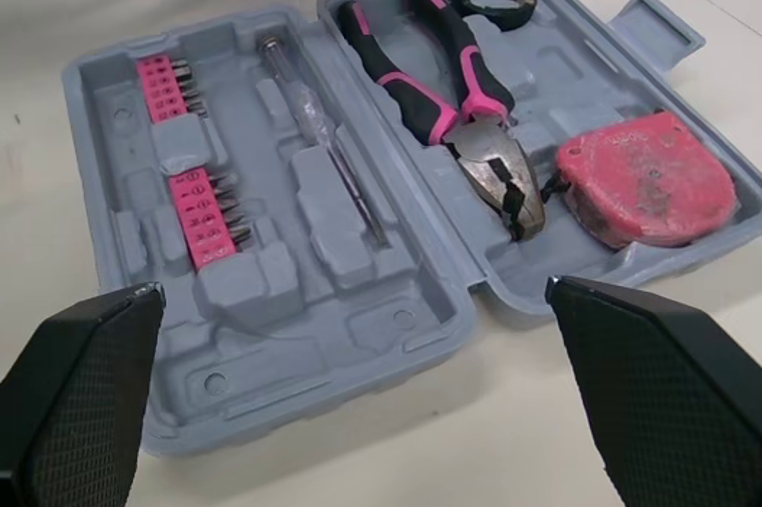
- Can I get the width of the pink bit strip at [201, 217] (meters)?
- 0.016 meters.
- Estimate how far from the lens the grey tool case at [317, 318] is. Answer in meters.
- 0.201 meters.
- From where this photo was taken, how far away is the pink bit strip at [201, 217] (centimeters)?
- 21.8 centimeters.
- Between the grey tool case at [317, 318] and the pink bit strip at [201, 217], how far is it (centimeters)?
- 6.0 centimeters.
